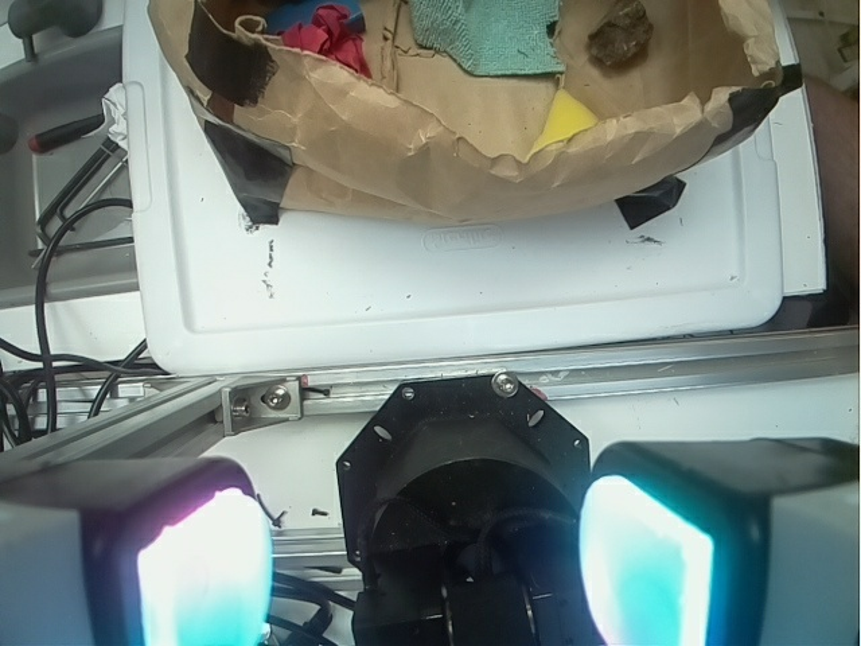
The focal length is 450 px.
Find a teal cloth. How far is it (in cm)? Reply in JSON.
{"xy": [494, 37], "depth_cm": 27.1}
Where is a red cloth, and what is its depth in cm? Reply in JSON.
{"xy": [327, 37], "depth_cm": 24.2}
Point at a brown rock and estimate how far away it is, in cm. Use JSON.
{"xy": [623, 32], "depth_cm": 24.5}
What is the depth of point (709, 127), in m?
0.159
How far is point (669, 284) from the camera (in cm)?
29.0
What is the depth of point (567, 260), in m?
0.292
